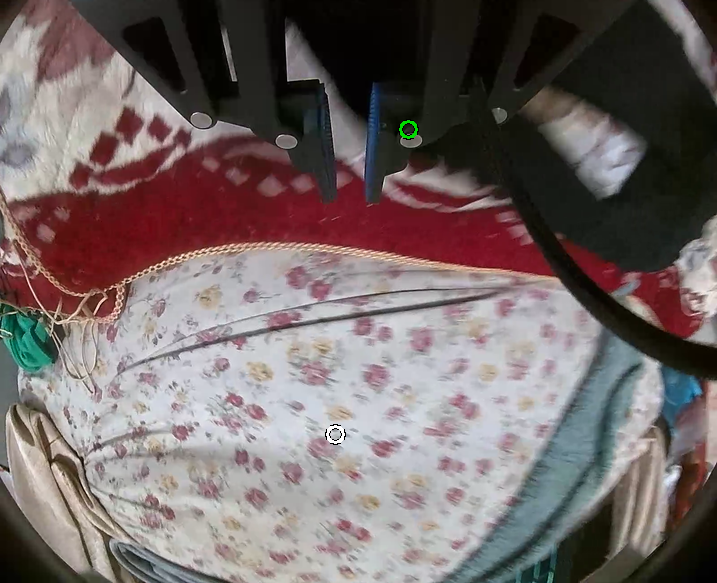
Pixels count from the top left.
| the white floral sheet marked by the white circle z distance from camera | 28 cm |
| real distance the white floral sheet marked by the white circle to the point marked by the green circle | 32 cm |
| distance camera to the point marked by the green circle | 7 cm |
